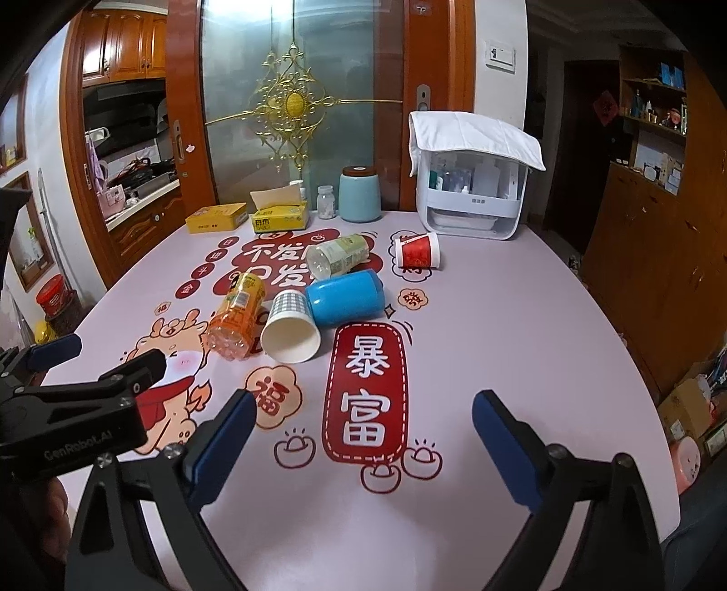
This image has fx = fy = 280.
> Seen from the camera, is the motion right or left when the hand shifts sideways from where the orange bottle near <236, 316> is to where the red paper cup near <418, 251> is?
right
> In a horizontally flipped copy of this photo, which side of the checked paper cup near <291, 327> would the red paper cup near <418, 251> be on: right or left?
left
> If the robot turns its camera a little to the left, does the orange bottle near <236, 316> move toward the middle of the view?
yes
